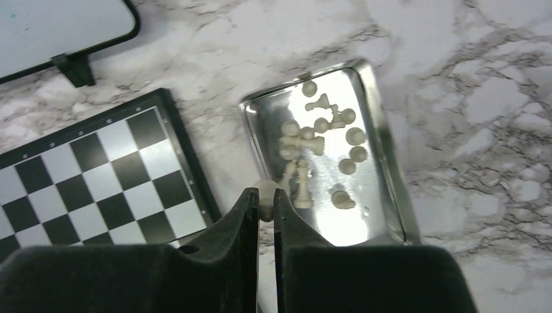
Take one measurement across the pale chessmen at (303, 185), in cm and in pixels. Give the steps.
Actual size ~ 4.7 cm
Opposite edges: (303, 159), (303, 208)
Size in the image = 208 - 159 = 49 px
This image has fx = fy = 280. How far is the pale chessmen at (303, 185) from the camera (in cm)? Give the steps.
Distance = focal length * actual size / size in the image = 280 * 4.7 / 49 = 26.9 cm
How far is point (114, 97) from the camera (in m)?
0.285
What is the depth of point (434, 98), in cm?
27.2
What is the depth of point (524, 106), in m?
0.270
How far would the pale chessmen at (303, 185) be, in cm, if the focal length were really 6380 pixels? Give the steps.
Distance = focal length * actual size / size in the image = 6380 * 4.7 / 49 = 612.0 cm
